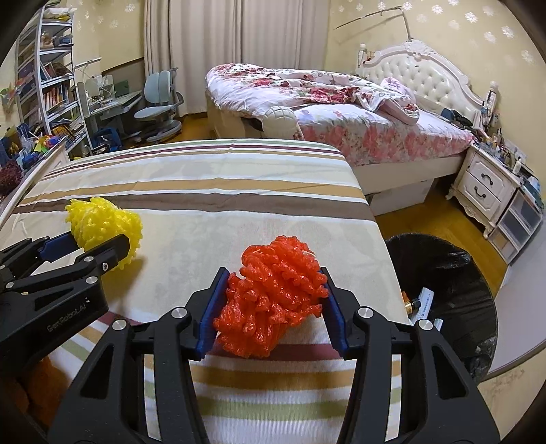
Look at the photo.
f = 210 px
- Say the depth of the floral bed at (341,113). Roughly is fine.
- 0.6 m
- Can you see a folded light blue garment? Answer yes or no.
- no
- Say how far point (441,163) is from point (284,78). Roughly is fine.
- 1.1 m
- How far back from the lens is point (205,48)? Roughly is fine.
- 1.8 m
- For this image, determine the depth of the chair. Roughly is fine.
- 1.8 m
